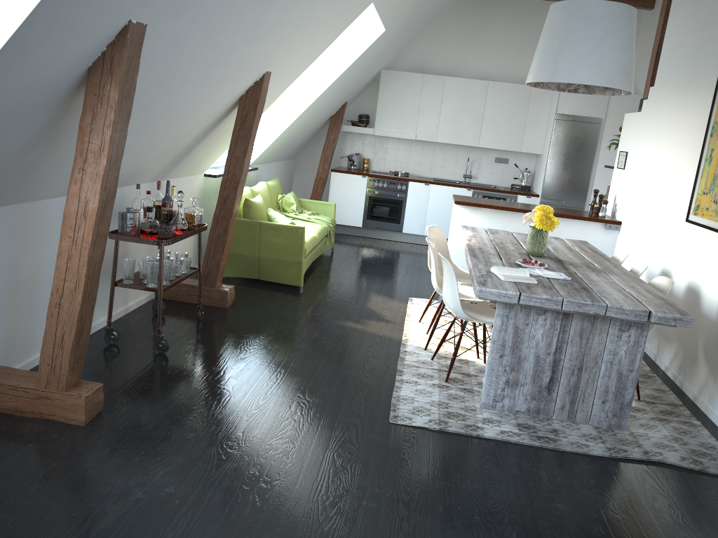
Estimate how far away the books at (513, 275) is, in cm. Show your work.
Opposite edges: (490, 268), (536, 283)
Physical span: about 28.4 cm
Span in pixels = sqrt((536 - 490)^2 + (283 - 268)^2) = 48 px
Focal length: about 620 px
Distance from the camera = focal length * physical span / span in pixels = 620 * 28.4 / 48 = 366.8 cm
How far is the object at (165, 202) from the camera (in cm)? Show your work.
Opposite edges: (167, 180), (166, 222)
Physical span: about 28.4 cm
Span in pixels = sqrt((167 - 166)^2 + (222 - 180)^2) = 42 px
Distance from the camera = focal length * physical span / span in pixels = 620 * 28.4 / 42 = 419.2 cm
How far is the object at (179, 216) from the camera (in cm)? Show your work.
Opposite edges: (177, 192), (182, 231)
Physical span: about 26.1 cm
Span in pixels = sqrt((182 - 177)^2 + (231 - 192)^2) = 39 px
Distance from the camera = focal length * physical span / span in pixels = 620 * 26.1 / 39 = 414.9 cm
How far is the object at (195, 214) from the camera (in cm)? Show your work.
Opposite edges: (194, 197), (194, 227)
Physical span: about 21.3 cm
Span in pixels = 227 - 197 = 30 px
Distance from the camera = focal length * physical span / span in pixels = 620 * 21.3 / 30 = 440.2 cm
